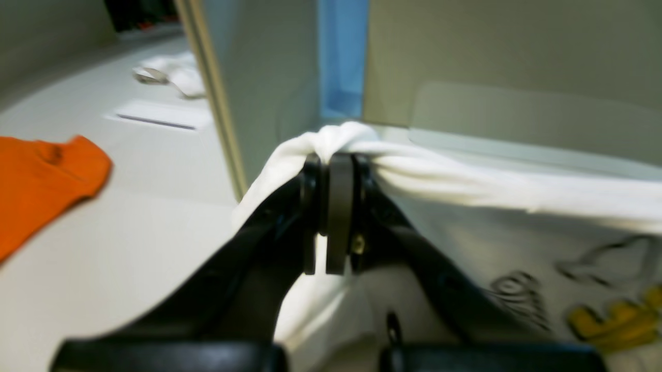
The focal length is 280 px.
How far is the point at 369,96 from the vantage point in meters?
0.60

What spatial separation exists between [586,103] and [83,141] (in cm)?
102.2

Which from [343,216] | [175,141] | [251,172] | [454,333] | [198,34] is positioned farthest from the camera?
[175,141]

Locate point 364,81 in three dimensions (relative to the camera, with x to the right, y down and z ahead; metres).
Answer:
(0.058, -0.225, 0.585)

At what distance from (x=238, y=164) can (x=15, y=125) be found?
2.482 feet

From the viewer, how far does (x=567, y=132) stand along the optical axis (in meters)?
0.52

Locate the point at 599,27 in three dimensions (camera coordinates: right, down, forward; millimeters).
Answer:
(408, -252, 426)

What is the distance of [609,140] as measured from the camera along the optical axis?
50.6 centimetres

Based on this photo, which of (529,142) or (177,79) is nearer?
(529,142)

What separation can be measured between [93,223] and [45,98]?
0.73 meters

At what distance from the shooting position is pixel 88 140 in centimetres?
63.3

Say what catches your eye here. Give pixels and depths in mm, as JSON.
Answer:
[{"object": "orange cloth", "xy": [41, 180], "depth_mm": 506}]

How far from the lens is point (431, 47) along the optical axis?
0.51 meters

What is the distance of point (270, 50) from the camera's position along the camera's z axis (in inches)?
15.94

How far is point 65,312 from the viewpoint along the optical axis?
1.061 ft

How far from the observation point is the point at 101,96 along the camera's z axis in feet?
2.84

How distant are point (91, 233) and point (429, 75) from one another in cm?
63.1

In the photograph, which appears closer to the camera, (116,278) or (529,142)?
(116,278)
